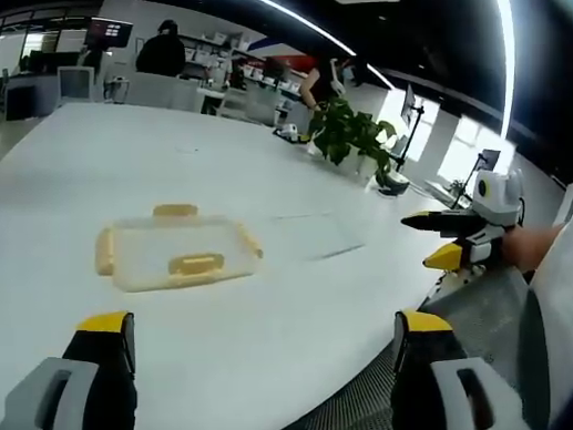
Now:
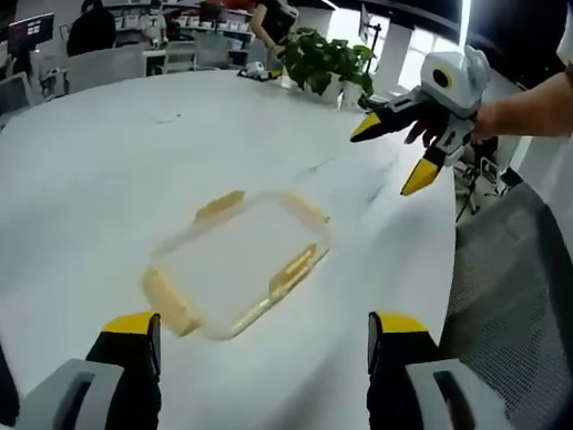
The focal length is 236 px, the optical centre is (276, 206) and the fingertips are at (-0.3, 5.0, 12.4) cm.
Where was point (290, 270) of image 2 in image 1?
[188, 263]
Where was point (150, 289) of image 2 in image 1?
[99, 240]
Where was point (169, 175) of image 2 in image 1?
[161, 186]
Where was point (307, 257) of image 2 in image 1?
[209, 262]
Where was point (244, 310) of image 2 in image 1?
[148, 280]
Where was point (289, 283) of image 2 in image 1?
[191, 277]
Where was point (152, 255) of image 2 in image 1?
[114, 224]
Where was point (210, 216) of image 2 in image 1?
[164, 216]
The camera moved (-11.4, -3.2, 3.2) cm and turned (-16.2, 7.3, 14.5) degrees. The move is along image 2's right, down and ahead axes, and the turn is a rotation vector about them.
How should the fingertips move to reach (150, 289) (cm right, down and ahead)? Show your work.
In image 1: (99, 240)
Lens distortion: too large to triangulate
Depth by eye ≈ 16.7 cm
Right of the camera ≈ -10.6 cm
Down from the camera ≈ 7.0 cm
From the fingertips = (right, down, depth) − fingertips = (-10.6, 7.0, 16.7) − (-0.3, 5.0, 12.4) = (-10.3, 2.0, 4.3) cm
Between the fingers? no
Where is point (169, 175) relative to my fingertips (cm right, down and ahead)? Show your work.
In image 1: (161, 186)
Lens distortion: too large to triangulate
Depth by eye ≈ 29.1 cm
Right of the camera ≈ -14.5 cm
Down from the camera ≈ -4.1 cm
From the fingertips = (right, down, depth) − fingertips = (-14.5, -4.1, 29.1) − (-0.3, 5.0, 12.4) = (-14.2, -9.1, 16.7) cm
Between the fingers? no
